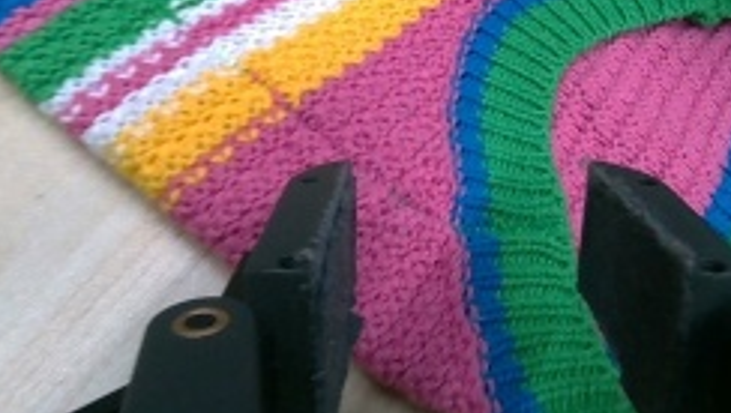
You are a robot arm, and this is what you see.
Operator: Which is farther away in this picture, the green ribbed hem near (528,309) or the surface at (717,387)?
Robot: the green ribbed hem near (528,309)
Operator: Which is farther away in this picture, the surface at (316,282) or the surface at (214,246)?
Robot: the surface at (214,246)
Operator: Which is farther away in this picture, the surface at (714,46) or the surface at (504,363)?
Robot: the surface at (714,46)
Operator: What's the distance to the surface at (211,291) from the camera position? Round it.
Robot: 12cm
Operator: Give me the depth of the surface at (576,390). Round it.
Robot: 11cm
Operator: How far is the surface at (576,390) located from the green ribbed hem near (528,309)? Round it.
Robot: 2cm
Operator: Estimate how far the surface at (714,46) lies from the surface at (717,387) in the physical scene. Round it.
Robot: 12cm
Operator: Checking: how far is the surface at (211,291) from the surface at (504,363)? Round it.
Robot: 5cm
